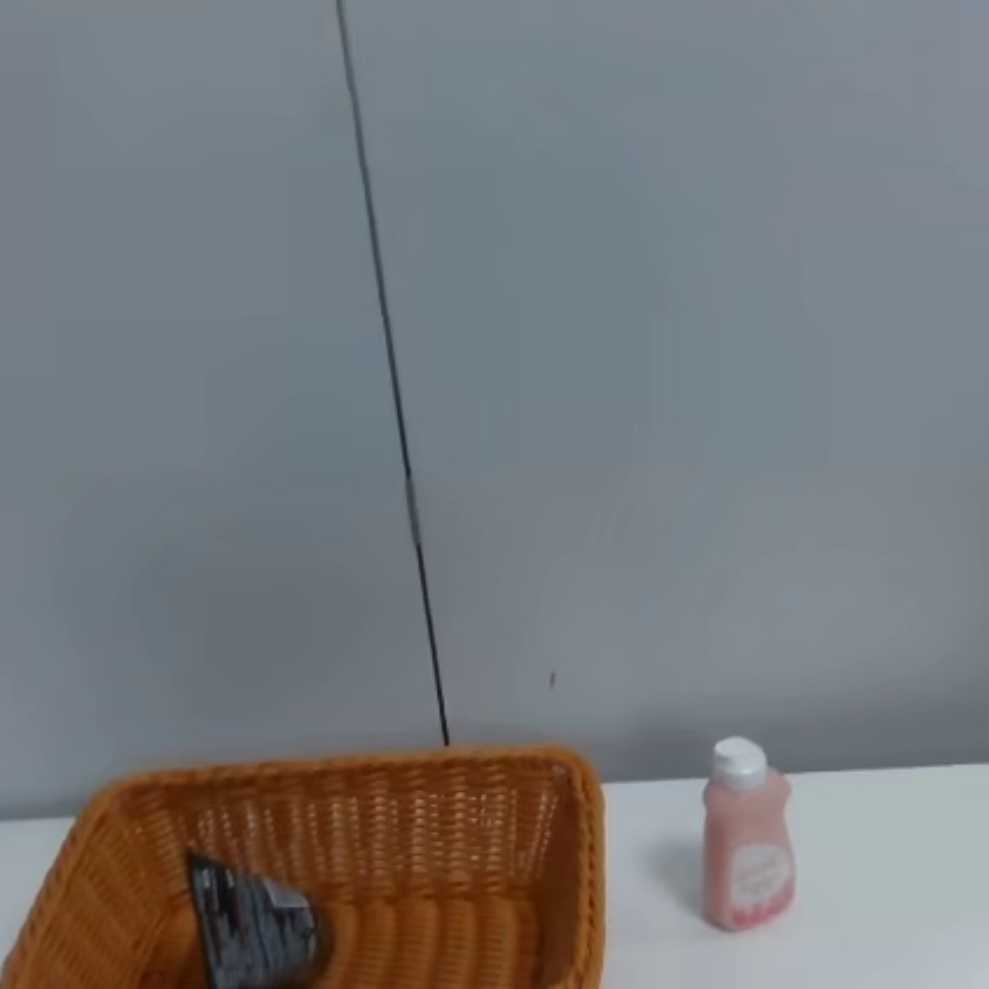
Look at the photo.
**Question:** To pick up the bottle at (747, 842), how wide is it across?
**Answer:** ~4.4 cm

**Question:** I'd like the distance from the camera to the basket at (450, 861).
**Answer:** ~80.8 cm

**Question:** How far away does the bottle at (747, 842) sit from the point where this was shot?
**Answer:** ~75.2 cm

